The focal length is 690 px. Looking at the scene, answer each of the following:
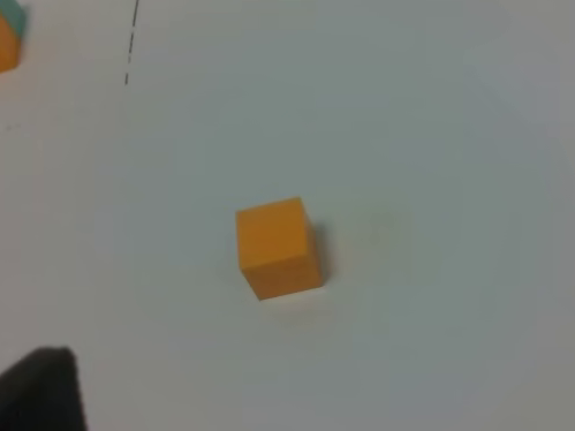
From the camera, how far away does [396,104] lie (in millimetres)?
487

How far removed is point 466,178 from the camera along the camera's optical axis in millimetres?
433

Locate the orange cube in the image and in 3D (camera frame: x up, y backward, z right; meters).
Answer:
[279, 247], at (-0.017, -0.383, -0.004)

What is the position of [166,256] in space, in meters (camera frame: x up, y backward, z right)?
(-0.026, -0.448, -0.077)

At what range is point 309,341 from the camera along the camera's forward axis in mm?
388

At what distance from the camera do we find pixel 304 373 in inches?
14.83

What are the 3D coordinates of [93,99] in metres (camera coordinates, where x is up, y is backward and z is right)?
(0.093, -0.565, -0.155)

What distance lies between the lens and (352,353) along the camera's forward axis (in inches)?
14.85

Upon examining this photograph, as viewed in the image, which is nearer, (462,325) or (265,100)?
(462,325)

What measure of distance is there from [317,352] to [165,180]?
17.9 centimetres

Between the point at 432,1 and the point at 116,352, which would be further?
the point at 432,1

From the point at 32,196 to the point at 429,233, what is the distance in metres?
0.286

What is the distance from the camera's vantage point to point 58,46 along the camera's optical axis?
62.4 cm

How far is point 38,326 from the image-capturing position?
436mm

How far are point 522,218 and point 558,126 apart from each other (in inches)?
3.09

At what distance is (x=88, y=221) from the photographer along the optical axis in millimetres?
483

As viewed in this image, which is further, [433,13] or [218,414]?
[433,13]

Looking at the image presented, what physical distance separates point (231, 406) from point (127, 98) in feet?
0.931
